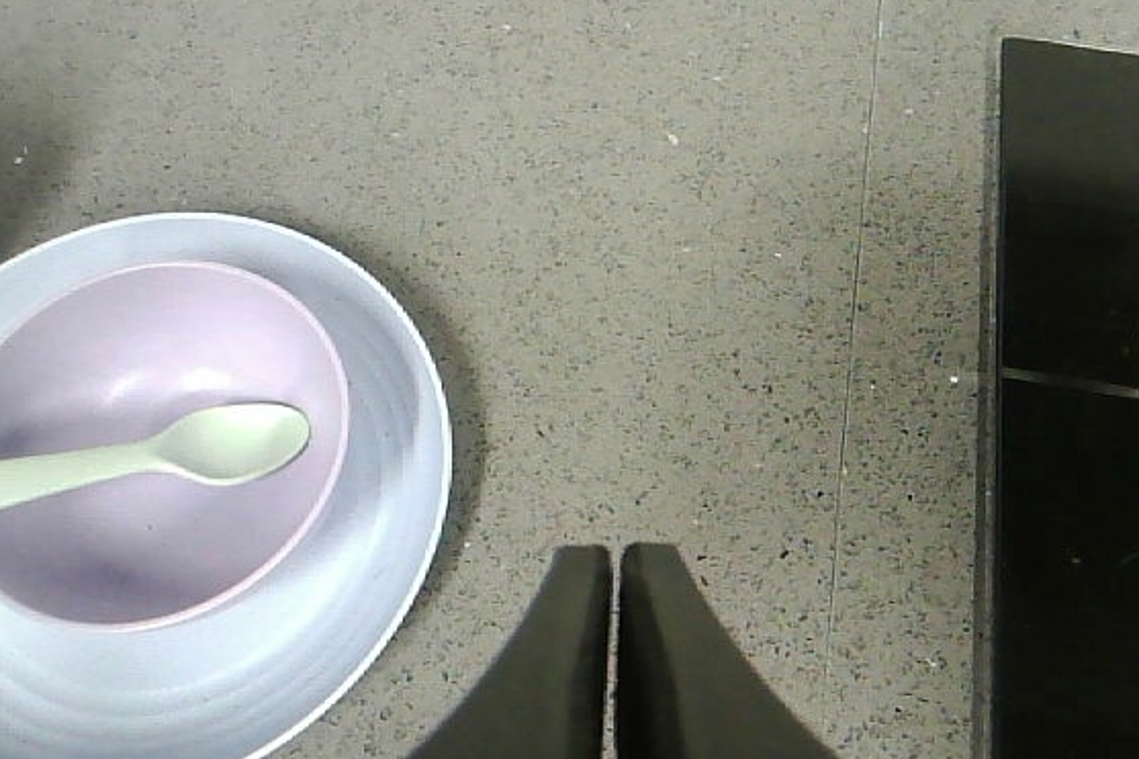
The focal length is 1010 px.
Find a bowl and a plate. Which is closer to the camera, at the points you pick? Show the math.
Bowl: at (144, 346), depth ~ 39.7 cm
Plate: at (84, 717), depth ~ 34.4 cm
Depths: 34.4 < 39.7
Closer: plate
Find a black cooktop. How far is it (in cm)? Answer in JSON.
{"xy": [1135, 655], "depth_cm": 37.2}
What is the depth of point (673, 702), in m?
0.08
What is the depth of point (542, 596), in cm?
9.9
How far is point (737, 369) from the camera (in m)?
0.42
